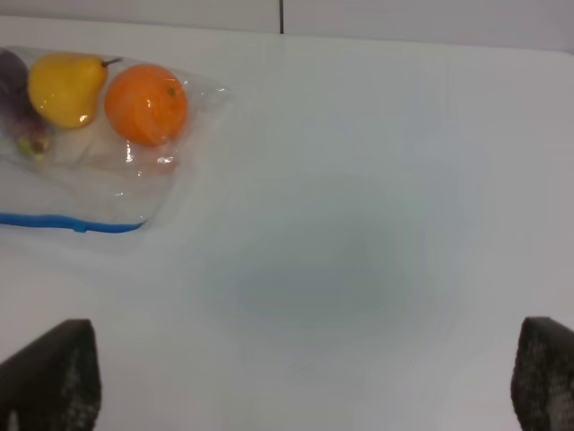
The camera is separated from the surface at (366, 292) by 43.1 centimetres.
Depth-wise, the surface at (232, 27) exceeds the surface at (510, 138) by 12.0 centimetres.
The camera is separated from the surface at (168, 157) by 52.6 centimetres.
